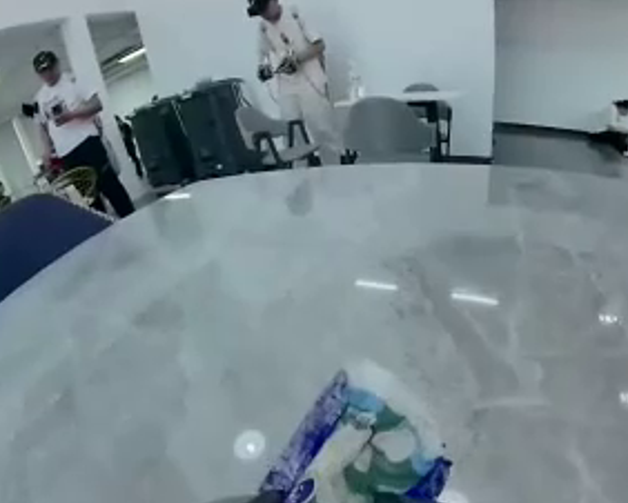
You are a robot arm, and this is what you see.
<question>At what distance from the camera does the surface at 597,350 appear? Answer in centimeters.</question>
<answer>13.1</answer>
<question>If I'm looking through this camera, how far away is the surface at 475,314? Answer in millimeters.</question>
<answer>174</answer>
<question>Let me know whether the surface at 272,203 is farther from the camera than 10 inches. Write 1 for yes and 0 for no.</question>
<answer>1</answer>
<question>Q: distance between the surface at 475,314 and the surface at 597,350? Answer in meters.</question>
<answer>0.068</answer>
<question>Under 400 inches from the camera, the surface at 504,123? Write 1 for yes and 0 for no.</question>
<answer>1</answer>
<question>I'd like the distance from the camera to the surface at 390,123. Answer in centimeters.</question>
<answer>155.4</answer>
